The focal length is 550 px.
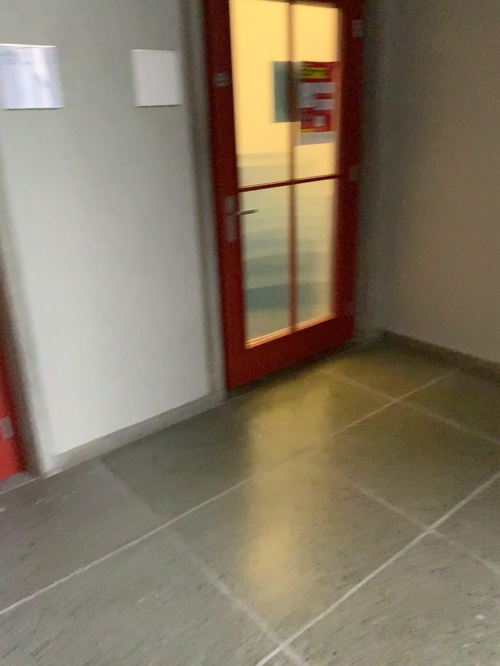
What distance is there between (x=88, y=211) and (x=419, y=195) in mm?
2018

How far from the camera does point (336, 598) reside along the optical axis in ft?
5.72

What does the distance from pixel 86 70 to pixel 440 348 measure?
252 centimetres

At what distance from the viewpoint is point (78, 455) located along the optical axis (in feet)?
8.24

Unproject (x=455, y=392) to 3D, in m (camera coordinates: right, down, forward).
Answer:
(1.13, 0.37, 3.02)

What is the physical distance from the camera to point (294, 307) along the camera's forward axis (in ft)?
11.0

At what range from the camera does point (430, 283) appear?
3.43 m

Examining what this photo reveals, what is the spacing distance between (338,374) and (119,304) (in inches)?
55.8

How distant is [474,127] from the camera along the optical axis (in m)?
2.97

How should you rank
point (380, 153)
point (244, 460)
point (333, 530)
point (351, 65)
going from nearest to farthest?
point (333, 530), point (244, 460), point (351, 65), point (380, 153)

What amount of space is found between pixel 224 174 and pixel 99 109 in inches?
27.1

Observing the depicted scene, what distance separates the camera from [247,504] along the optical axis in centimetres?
219

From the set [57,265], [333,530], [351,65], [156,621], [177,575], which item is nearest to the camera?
[156,621]

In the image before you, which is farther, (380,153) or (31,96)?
(380,153)

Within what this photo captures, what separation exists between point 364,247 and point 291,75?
1.17 m

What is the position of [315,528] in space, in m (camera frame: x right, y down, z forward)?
(0.24, 0.75, 2.05)

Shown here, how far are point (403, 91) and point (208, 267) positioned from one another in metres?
1.61

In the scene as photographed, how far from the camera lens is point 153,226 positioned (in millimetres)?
2504

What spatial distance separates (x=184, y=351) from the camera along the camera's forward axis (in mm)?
2801

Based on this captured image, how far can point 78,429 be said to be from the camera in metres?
2.51

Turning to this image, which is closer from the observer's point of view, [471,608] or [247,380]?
[471,608]

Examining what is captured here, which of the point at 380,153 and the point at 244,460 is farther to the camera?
the point at 380,153

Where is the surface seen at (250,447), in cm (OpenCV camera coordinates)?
(0, 57, 259)
